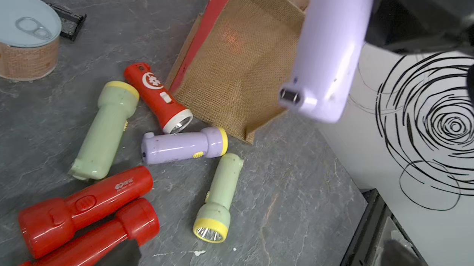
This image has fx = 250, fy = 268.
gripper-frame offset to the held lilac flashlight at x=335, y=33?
1.5 inches to the right, 2.4 inches up, 2.6 inches forward
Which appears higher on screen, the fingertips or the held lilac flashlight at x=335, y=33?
the held lilac flashlight at x=335, y=33
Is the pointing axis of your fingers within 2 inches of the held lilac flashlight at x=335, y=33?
no
